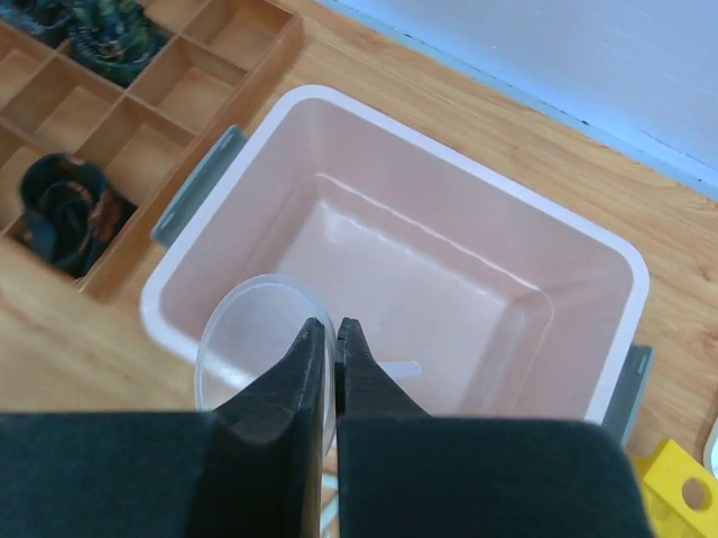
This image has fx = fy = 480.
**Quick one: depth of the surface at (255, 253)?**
The depth is 41.4 centimetres.

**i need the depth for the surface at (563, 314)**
The camera is 40.1 centimetres from the surface at (563, 314).

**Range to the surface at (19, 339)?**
Roughly 42.3 centimetres.

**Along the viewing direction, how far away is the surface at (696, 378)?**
Approximately 46.0 centimetres.

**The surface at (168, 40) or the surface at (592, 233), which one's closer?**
the surface at (592, 233)

